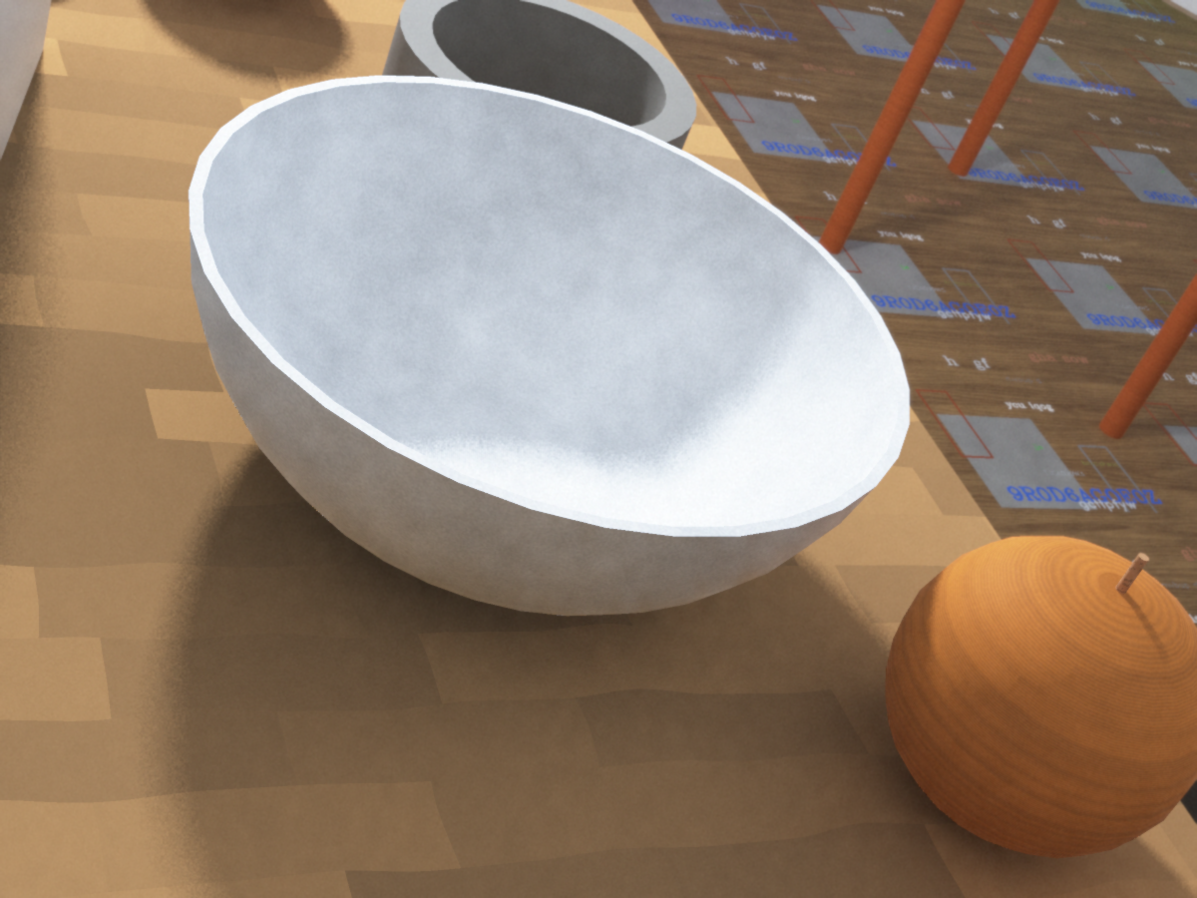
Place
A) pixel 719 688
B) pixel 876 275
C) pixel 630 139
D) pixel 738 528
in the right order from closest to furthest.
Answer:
pixel 738 528 < pixel 719 688 < pixel 630 139 < pixel 876 275

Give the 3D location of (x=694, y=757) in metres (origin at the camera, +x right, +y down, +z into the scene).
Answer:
(0.022, 0.071, 0.408)

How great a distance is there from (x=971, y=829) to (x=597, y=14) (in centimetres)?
30.7

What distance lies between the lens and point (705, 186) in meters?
0.490

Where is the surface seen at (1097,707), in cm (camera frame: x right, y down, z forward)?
(10.5, 5.5, 37.6)

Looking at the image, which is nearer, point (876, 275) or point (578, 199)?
point (578, 199)

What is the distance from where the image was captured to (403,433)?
457mm

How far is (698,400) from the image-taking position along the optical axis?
0.485 meters

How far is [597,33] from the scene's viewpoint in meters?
0.583

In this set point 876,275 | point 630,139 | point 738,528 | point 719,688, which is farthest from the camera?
point 876,275

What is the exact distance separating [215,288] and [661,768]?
0.473 ft

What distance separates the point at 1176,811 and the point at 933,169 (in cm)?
196.0

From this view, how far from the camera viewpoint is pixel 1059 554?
400mm

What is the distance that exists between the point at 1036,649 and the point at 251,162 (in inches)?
8.58

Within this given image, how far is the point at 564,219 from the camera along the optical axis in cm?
49.9

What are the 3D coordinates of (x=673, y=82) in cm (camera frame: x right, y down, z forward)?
(2.4, -11.7, 56.8)

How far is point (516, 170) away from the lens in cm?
49.4

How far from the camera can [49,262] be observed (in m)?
0.469

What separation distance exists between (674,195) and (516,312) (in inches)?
2.16

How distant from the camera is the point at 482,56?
1.924 ft

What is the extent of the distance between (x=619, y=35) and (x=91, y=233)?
191mm

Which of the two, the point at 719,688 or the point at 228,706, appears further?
the point at 719,688

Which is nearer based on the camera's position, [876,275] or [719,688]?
[719,688]
